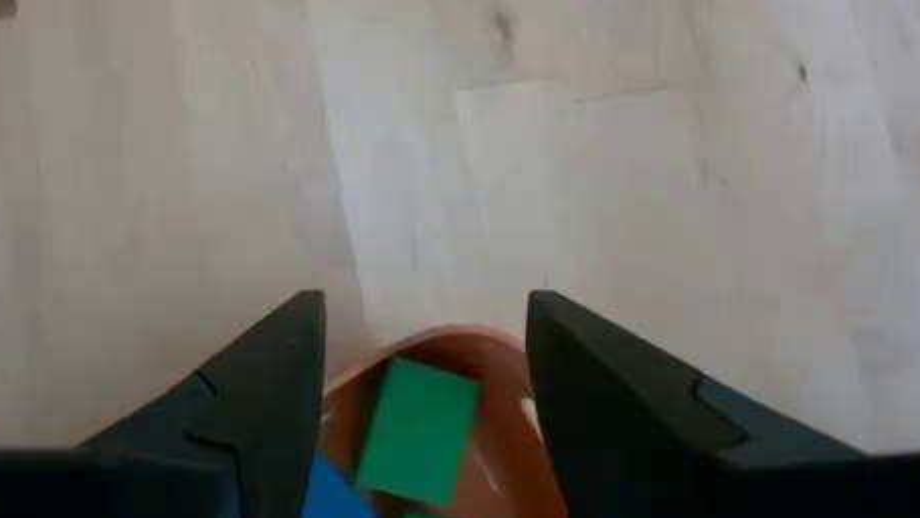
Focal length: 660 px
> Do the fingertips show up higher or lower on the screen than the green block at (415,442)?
higher
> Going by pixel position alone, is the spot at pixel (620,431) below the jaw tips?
yes
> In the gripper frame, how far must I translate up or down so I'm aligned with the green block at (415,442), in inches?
down 3 inches
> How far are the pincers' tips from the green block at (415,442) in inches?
4 inches
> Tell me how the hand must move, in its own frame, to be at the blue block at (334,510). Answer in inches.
left 1 inch, down 4 inches, forward 2 inches
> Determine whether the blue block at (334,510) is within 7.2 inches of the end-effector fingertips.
yes
